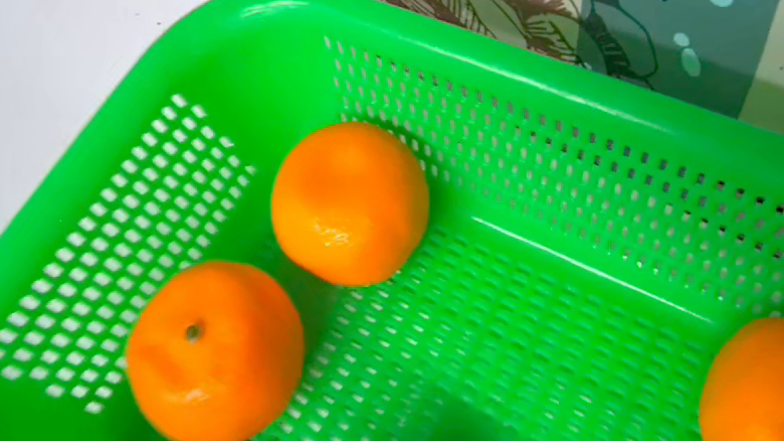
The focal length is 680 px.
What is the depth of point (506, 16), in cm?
38.2
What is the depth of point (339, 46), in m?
0.319
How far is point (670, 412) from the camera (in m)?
0.295
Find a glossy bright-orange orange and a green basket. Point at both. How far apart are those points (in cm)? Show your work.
Glossy bright-orange orange: pixel (219, 329), depth ~ 28.1 cm
Green basket: pixel (634, 224), depth ~ 29.8 cm
Offset across the image ~ 18.2 cm
Depth offset = 29.8 - 28.1 = 1.7 cm
Distance = sqrt(offset across the image**2 + depth offset**2) = sqrt(18.2**2 + 1.7**2) = 18.3 cm
